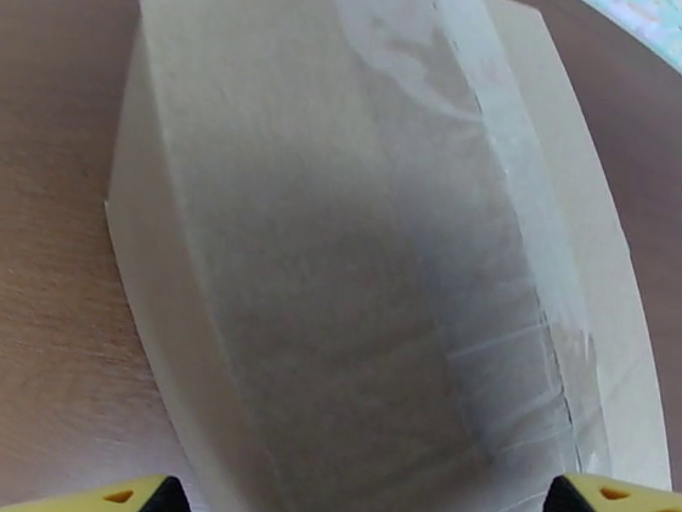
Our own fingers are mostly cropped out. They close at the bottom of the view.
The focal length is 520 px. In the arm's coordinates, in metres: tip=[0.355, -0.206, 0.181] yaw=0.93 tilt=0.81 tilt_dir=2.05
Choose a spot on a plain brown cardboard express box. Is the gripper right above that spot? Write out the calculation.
Plain brown cardboard express box: at (367, 234)
Going straight down, the gripper lands at: (230, 413)
Offset right in the image ≈ -0.001 m
Offset up in the image ≈ 0.054 m
Image right, in the arm's axes = (cos(yaw), sin(yaw)) = (cos(0.93), sin(0.93)) = (0.598, 0.802)
Image up, in the arm's axes = (-sin(yaw), cos(yaw)) = (-0.802, 0.598)
Move = offset right × image right + offset up × image up = -0.001 × (0.598, 0.802) + 0.054 × (-0.802, 0.598) = (-0.044, 0.031) m
Goal = tip + move = (0.355, -0.206) + (-0.044, 0.031) = (0.311, -0.175) m
Distance to move = √((-0.044)² + 0.031²) = 0.054 m
Lined up (within 0.02 m)? 0.054 ≥ 0.02, so no
